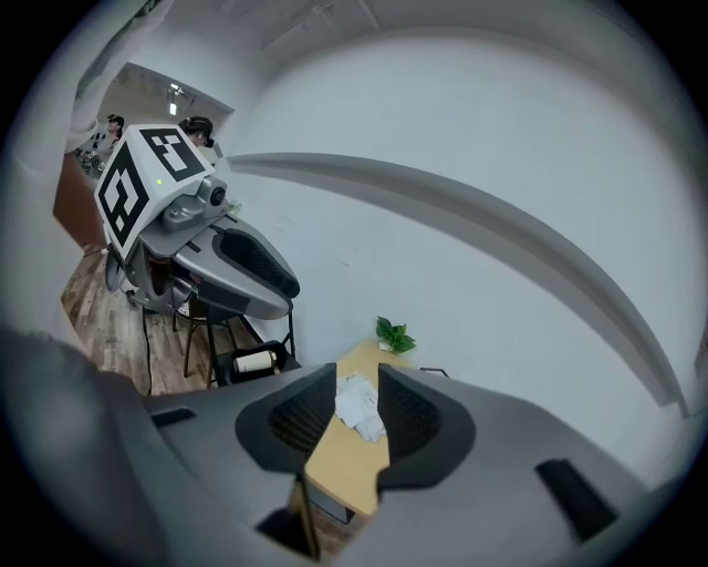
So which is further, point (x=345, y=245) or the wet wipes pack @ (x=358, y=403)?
point (x=345, y=245)
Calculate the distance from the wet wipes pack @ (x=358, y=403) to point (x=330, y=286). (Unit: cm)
66.4 centimeters
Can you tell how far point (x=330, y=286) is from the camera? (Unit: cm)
95.8 centimeters
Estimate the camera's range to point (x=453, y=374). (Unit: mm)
649 millimeters
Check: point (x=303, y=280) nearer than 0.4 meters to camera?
no
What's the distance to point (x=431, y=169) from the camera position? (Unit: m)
0.536 meters
